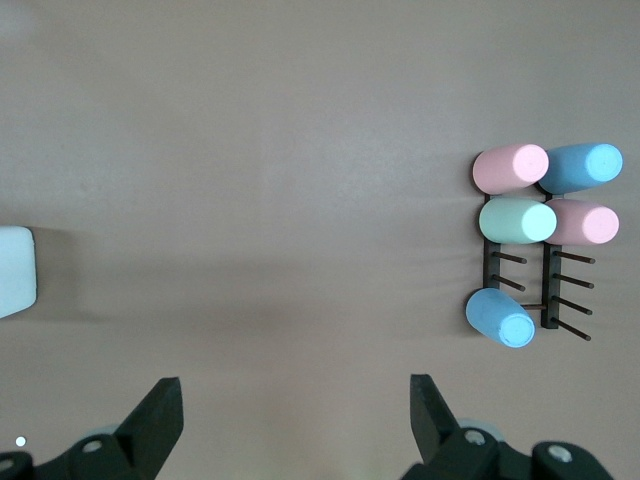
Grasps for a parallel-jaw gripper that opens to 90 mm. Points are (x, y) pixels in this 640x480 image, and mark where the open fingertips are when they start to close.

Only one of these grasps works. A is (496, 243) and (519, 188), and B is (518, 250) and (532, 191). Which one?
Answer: B

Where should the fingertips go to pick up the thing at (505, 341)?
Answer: [[523, 252], [544, 197]]

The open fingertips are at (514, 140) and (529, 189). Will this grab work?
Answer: Yes

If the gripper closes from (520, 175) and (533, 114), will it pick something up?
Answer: No

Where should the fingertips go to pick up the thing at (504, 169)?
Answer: [[511, 138], [518, 194]]

